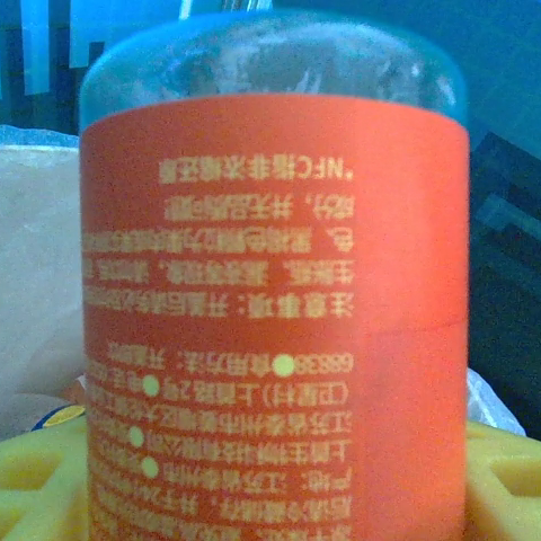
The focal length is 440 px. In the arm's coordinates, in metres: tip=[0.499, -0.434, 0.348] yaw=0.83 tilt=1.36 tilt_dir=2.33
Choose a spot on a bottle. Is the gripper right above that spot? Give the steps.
Bottle: pixel (274, 315)
Where the gripper would land: (277, 431)
Error right in the image ≈ -0.017 m
Error up in the image ≈ -0.016 m, after correcting for the viewing angle (in raw pixels, the point is above the landing spot)
Image right, in the arm's axes = (cos(yaw), sin(yaw)) = (cos(0.83), sin(0.83)) = (0.675, 0.738)
Image up, in the arm's axes = (-sin(yaw), cos(yaw)) = (-0.738, 0.675)
Move = error right × image right + error up × image up = -0.017 × (0.675, 0.738) + (-0.016) × (-0.738, 0.675) = (0.000, -0.023) m
Goal = tip + move = (0.499, -0.434) + (0.000, -0.023) = (0.499, -0.457) m
Length of the move = √(0.000² + (-0.023)²) = 0.023 m
Lined up (within 0.02 m)? 0.023 ≥ 0.02, so no
